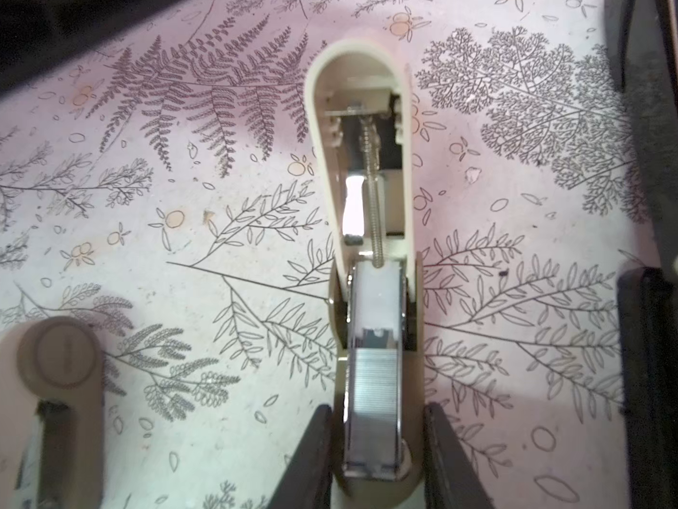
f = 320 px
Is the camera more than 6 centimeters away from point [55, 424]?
yes

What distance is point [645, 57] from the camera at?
10.1 centimeters

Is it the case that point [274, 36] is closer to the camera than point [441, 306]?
no

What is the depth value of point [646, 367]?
8.1 centimeters

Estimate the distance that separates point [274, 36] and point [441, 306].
16.3 centimeters

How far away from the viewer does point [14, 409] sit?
10.5 centimeters

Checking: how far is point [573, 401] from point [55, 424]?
15.9 centimeters

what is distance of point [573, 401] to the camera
9.0 centimeters

